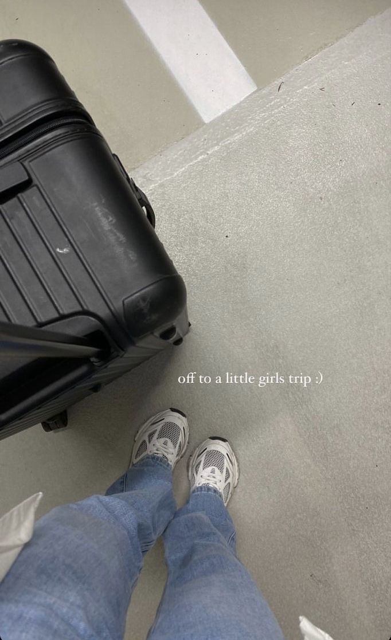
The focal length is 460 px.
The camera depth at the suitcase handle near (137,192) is 1.009 m.
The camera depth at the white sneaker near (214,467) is 1.249 m.
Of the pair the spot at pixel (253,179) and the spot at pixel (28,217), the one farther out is the spot at pixel (253,179).
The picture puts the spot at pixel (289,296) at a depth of 1.326 m.
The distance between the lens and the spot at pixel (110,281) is 0.837 m.
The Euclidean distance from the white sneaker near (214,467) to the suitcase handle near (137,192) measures 0.741 m.
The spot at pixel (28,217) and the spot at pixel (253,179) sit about 0.736 m from each other.
